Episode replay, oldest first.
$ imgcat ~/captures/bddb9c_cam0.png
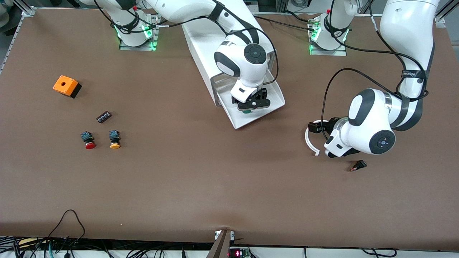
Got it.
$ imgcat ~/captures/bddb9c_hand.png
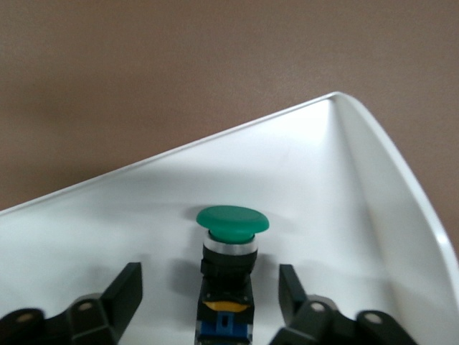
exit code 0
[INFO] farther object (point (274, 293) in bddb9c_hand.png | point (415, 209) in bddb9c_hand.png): point (274, 293) in bddb9c_hand.png
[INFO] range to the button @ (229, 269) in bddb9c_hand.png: 6 inches
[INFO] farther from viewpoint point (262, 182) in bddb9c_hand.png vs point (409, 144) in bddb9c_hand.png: point (409, 144) in bddb9c_hand.png
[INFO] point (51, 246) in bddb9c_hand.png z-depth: 7 inches
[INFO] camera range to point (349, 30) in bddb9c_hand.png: 9 inches
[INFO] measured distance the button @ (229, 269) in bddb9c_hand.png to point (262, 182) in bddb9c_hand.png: 2 inches
